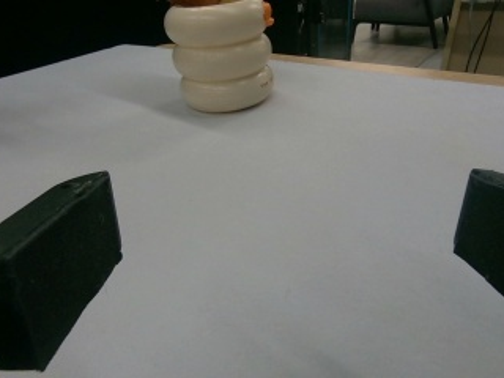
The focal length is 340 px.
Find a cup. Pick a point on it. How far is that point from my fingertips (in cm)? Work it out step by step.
Where the fingertips would meet: pixel (289, 208), depth ≈ 11.2 cm
Cup: pixel (221, 55), depth ≈ 31.9 cm
Ahead = object depth − fingertip depth = 31.9 − 11.2 = 20.7 cm
Right of the fingertips ≈ -4.7 cm
Down from the fingertips ≈ -13.0 cm
Straight-line distance = √(ahead² + right² + down²) = √(20.7² + (-4.7)² + (-13.0)²) = 24.9 cm
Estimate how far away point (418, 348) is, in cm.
13.6
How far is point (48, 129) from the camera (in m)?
0.361
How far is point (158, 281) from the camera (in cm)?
17.9
